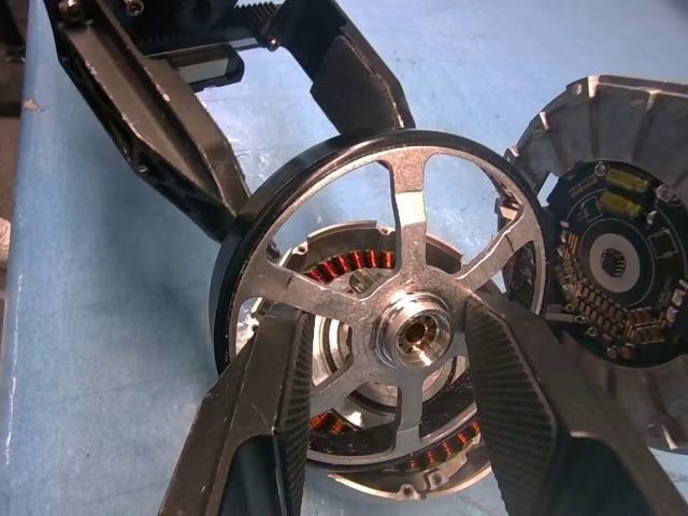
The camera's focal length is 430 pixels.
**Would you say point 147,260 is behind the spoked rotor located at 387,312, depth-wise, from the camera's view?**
yes

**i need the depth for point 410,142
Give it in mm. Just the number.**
85

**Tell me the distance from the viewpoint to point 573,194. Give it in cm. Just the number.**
11.6

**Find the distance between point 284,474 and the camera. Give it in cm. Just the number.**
6.1

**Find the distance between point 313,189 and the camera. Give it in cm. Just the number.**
8.2

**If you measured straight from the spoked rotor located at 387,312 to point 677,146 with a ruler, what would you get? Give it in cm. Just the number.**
6.6

